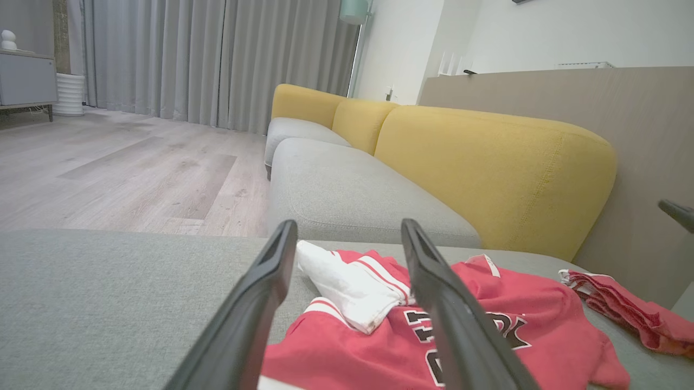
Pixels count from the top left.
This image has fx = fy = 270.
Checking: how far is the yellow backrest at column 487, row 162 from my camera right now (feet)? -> About 2.7 ft.
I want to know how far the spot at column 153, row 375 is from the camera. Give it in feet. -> Roughly 0.6 ft from the viewpoint.
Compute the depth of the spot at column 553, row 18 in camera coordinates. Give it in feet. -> Roughly 3.9 ft from the viewpoint.
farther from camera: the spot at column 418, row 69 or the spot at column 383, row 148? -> The spot at column 418, row 69 is further away.
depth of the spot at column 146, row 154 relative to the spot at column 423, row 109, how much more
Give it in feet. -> Something like 1.5 ft.
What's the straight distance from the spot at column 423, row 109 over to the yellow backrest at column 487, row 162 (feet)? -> Roughly 1.9 ft.
